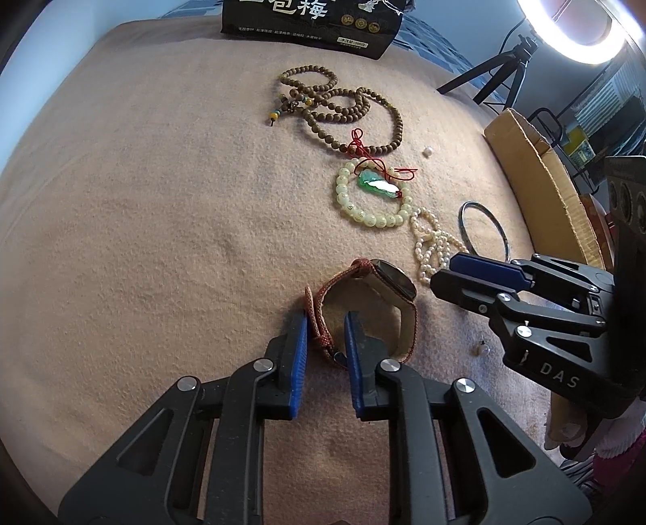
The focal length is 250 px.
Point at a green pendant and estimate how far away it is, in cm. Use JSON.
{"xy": [371, 181], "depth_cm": 16.8}
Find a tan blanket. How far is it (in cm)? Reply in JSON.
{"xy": [166, 226], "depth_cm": 11.8}
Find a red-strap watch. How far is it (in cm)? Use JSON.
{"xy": [384, 278], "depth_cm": 12.5}
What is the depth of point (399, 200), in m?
0.172
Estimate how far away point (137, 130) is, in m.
0.131
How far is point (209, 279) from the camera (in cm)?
11.6
